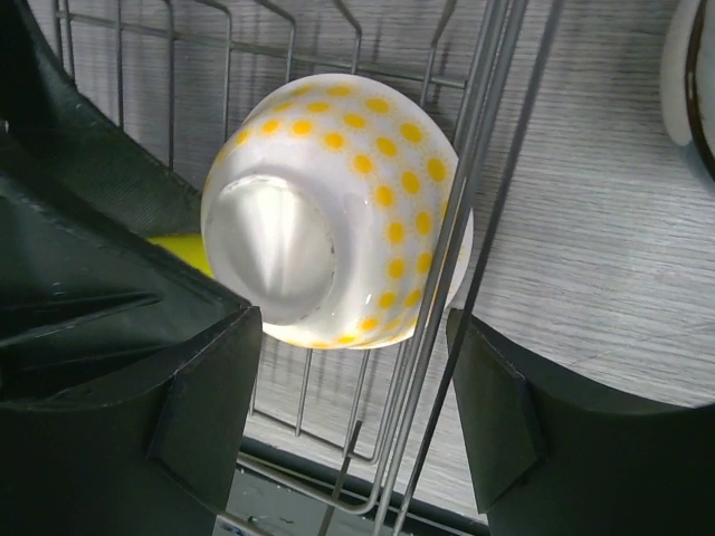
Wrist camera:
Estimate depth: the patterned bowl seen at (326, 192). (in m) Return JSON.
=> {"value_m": 0.138}
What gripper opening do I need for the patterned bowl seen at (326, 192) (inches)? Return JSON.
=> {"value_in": 3.4}
